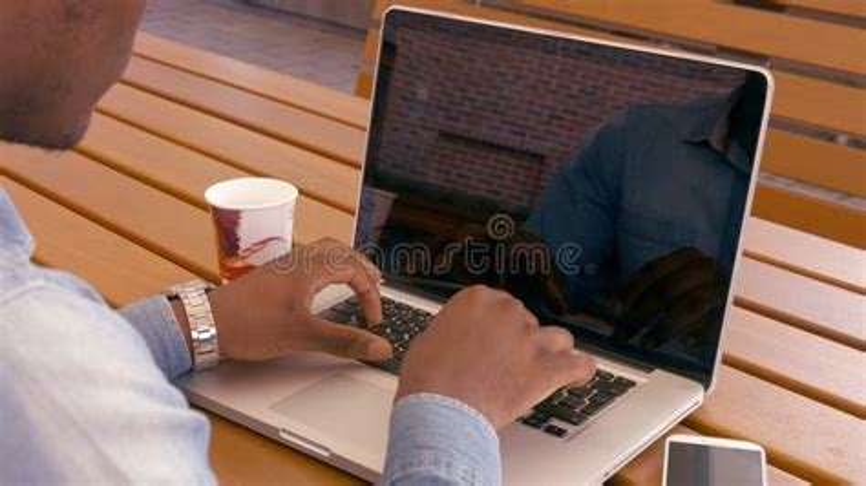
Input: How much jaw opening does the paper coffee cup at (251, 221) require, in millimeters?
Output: Approx. 84 mm
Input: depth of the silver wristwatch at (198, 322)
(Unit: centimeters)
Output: Approx. 121.4 cm
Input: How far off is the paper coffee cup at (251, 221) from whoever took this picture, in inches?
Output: Approx. 52.1 in
